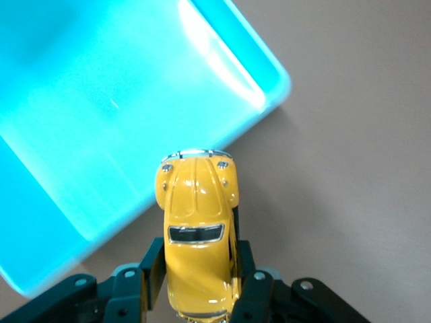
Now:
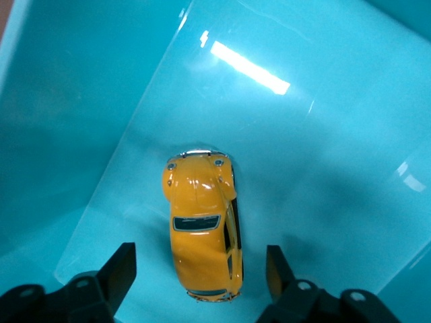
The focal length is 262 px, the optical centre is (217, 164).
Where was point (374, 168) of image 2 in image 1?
[181, 95]
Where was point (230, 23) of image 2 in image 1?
out of view
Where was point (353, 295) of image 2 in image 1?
on the gripper
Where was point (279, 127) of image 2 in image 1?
[139, 55]
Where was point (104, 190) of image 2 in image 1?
[32, 61]
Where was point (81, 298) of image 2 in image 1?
on the gripper
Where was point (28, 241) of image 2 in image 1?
out of view
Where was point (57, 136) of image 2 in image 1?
out of view
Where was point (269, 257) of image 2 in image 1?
on the gripper
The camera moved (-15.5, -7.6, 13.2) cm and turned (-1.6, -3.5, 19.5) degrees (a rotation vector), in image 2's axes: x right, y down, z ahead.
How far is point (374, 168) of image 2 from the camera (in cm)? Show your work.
Match in image 1: (181, 95)
Lens distortion: small
Without the rotation = (181, 95) rotated by (1.6, 3.5, -19.5) degrees = (175, 101)
Parallax in x = 175 - 374 = -199 px
Pixels from centre = 175 - 217 = -42 px
Depth = (focal length * move right - pixels from centre * move ahead) / parallax = (262 * (-15.5) - (-42) * 13.2) / (-199) = (-4061 - (-554.4)) / (-199) = -3506.6 / (-199) = 17.6 cm
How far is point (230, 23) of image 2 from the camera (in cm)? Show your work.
Match in image 1: out of view, so can't triangulate
Estimated depth ≈ 16.6 cm
